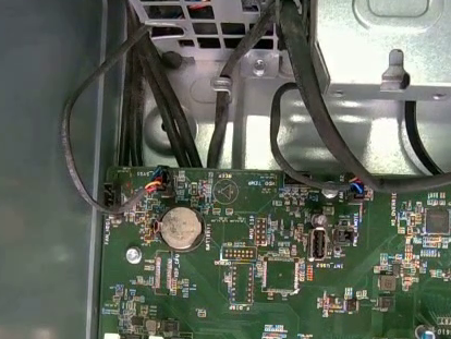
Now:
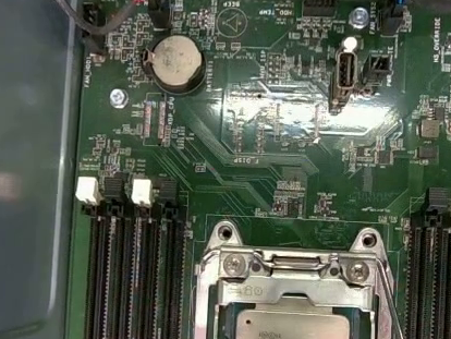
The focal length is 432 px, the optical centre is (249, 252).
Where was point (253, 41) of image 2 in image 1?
[243, 207]
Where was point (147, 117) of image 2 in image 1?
[157, 270]
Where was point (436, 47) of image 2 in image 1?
[393, 213]
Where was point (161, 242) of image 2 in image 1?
out of view
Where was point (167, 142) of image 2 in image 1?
[174, 291]
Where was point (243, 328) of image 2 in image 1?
out of view
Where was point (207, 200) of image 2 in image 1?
out of view
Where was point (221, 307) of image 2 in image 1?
out of view
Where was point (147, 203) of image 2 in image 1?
out of view
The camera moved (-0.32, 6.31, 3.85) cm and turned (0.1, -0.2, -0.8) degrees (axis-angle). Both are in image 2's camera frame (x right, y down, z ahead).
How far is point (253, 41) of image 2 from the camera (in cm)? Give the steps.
In image 1: (243, 207)
Lens distortion: small
Without the rotation = (243, 207) rotated by (-0.1, 0.2, 0.8) degrees = (245, 208)
Parallax in y = 208 - 41 = 167 px
Pixels from centre = 208 - 252 = -44 px
Depth = (focal length · move down - pixels from centre · move ahead) / parallax = (432 · 6.31 - (-44) · 3.85) / 167 = (2725.92 - (-169.4)) / 167 = 2895.32 / 167 = 17.3 cm
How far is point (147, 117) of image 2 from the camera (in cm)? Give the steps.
In image 1: (157, 270)
Lens distortion: small
Without the rotation = (157, 270) rotated by (-0.1, 0.2, 0.8) degrees = (158, 269)
Parallax in y = 269 - 117 = 152 px
Pixels from centre = 269 - 252 = 17 px
Depth = (focal length · move down - pixels from centre · move ahead) / parallax = (432 · 6.31 - 17 · 3.85) / 152 = (2725.92 - 65.45) / 152 = 2660.47 / 152 = 17.5 cm
